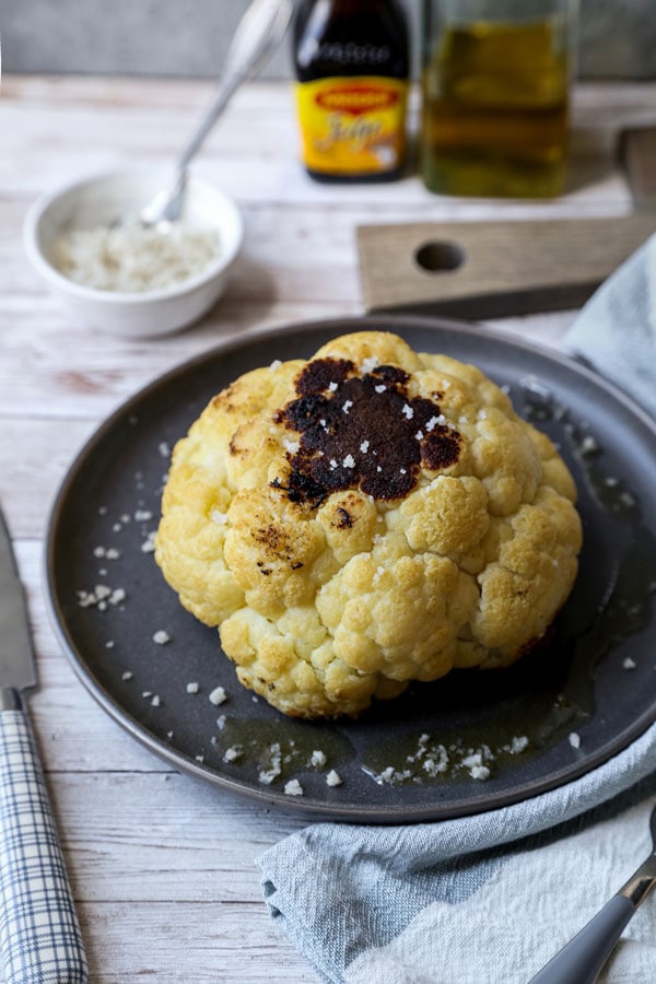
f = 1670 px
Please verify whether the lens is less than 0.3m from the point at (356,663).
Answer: no
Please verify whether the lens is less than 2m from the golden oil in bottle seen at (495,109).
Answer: yes
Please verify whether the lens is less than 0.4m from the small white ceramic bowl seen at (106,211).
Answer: no
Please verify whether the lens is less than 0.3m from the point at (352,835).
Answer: no
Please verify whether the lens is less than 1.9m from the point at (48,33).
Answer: yes
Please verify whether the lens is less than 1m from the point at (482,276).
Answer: yes
